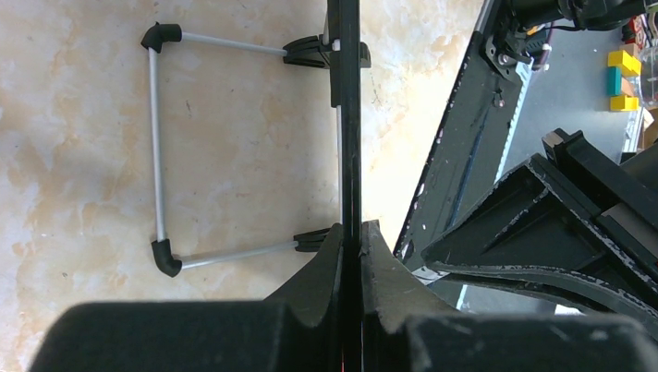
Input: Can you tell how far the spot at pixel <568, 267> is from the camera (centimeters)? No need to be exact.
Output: 17 cm from the camera.
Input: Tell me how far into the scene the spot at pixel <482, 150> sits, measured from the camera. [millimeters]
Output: Close to 470 mm.
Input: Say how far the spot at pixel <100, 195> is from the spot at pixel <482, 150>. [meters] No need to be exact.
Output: Straight line: 0.40 m.
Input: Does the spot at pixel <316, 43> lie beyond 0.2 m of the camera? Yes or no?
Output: yes
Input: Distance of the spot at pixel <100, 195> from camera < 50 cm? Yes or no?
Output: yes
